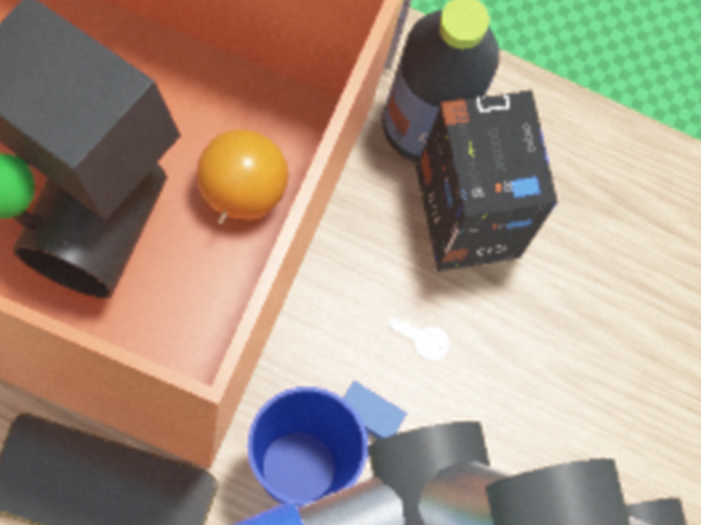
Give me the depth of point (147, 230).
approx. 4.1 feet

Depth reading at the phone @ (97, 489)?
approx. 3.9 feet

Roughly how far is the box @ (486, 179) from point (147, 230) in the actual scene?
approx. 0.8 feet

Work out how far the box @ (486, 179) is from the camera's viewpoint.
approx. 3.8 feet

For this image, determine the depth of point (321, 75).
approx. 4.2 feet

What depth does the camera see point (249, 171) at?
approx. 4.0 feet

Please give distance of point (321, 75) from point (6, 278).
approx. 0.9 feet

